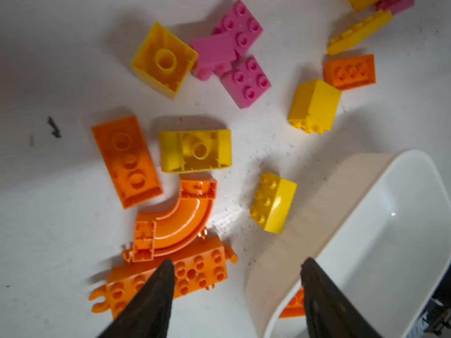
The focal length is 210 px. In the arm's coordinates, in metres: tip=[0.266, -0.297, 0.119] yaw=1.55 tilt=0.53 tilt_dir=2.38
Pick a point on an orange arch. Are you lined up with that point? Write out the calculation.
Orange arch: at (180, 216)
Spot straight below the gripper: (195, 203)
Offset right in the image ≈ -0.014 m
Offset up in the image ≈ -0.010 m
Image right, in the arm's axes = (cos(yaw), sin(yaw)) = (cos(1.55), sin(1.55)) = (0.021, 1.000)
Image up, in the arm's axes = (-sin(yaw), cos(yaw)) = (-1.000, 0.021)
Move = offset right · image right + offset up · image up = -0.014 · (0.021, 1.000) + (-0.010) · (-1.000, 0.021) = (0.010, -0.014) m
Goal = tip + move = (0.266, -0.297) + (0.010, -0.014) = (0.276, -0.311) m
Distance to move = √(0.010² + (-0.014)²) = 0.017 m
Lined up (within 0.02 m)? 0.017 < 0.02, so yes
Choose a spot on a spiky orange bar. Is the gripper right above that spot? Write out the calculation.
Spiky orange bar: at (199, 267)
Spot straight below the gripper: (195, 203)
Offset right in the image ≈ 0.001 m
Offset up in the image ≈ -0.052 m
Image right, in the arm's axes = (cos(yaw), sin(yaw)) = (cos(1.55), sin(1.55)) = (0.021, 1.000)
Image up, in the arm's axes = (-sin(yaw), cos(yaw)) = (-1.000, 0.021)
Move = offset right · image right + offset up · image up = 0.001 · (0.021, 1.000) + (-0.052) · (-1.000, 0.021) = (0.052, 0.000) m
Goal = tip + move = (0.266, -0.297) + (0.052, 0.000) = (0.318, -0.297) m
Distance to move = √(0.052² + 0.000²) = 0.052 m
Lined up (within 0.02 m)? 0.052 ≥ 0.02, so no
